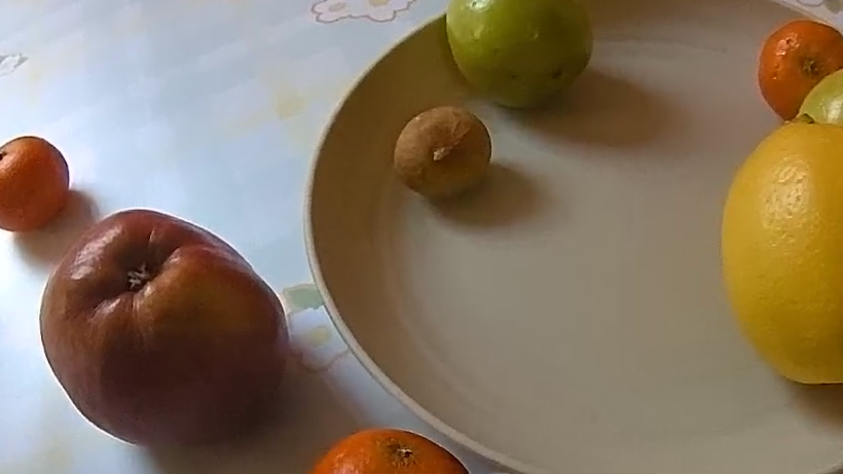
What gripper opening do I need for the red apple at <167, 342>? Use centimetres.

6.4

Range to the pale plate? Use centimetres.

20.6

